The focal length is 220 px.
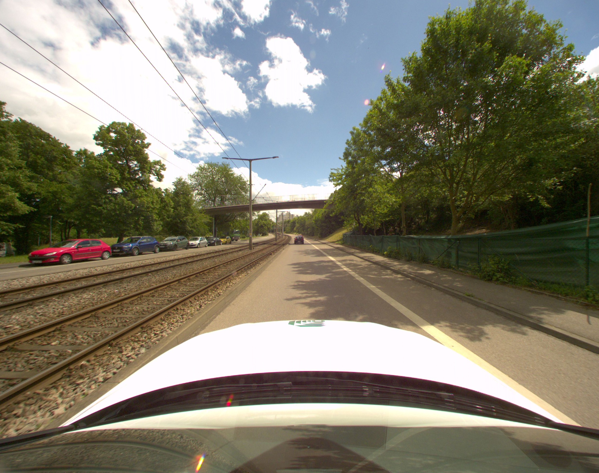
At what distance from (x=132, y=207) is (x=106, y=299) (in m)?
18.1

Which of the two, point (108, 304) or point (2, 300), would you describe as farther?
point (2, 300)

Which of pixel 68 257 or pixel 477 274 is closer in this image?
pixel 477 274

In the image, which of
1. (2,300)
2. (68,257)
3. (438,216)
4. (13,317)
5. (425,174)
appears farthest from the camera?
(438,216)

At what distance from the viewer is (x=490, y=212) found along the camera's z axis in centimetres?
2190

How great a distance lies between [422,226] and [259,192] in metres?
22.6

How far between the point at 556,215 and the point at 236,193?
47.9 meters

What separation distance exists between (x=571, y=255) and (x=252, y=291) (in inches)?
299

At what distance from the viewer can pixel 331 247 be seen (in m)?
29.8

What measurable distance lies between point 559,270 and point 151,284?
1129 cm

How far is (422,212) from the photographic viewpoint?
3086 centimetres

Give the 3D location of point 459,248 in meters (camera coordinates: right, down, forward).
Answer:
(5.80, 0.49, 8.36)

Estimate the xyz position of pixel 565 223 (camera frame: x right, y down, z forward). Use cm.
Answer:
(566, -24, 486)

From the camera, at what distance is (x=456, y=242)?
8.38 m

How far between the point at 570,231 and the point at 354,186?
19200 millimetres

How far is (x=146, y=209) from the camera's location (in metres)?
21.4

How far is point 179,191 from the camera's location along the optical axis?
3291cm

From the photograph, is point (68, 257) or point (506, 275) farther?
point (68, 257)

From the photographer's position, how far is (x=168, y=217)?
3080 cm

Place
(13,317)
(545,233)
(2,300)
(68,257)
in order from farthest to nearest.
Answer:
(68,257)
(2,300)
(545,233)
(13,317)

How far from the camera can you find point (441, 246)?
30.9 ft

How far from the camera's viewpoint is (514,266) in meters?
6.09

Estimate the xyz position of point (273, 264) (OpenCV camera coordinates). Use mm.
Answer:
(-1711, 1634, 12523)
